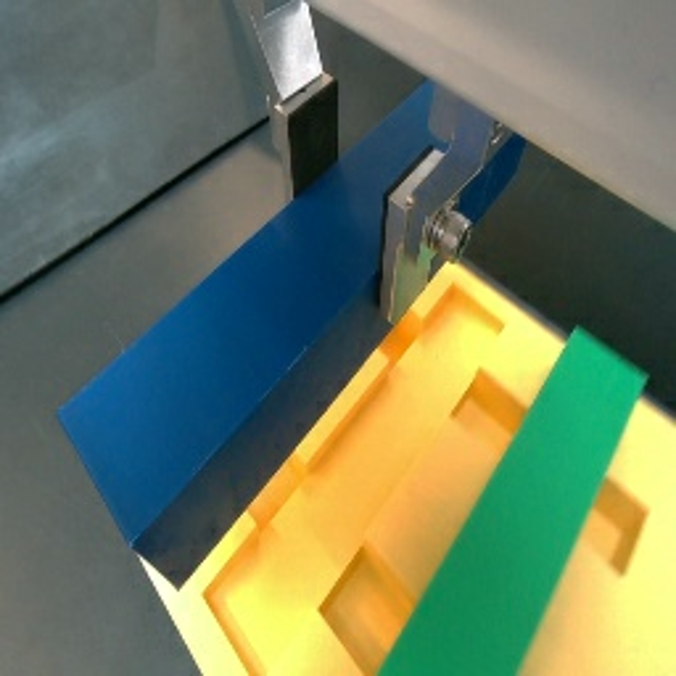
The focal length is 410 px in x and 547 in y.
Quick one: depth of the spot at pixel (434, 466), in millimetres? 212 millimetres
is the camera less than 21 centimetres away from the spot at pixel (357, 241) yep
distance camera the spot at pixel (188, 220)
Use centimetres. 39.4 centimetres
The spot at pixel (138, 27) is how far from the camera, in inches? 16.0 inches
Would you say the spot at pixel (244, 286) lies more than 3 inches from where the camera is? yep
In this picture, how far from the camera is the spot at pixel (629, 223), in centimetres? 25.8 centimetres
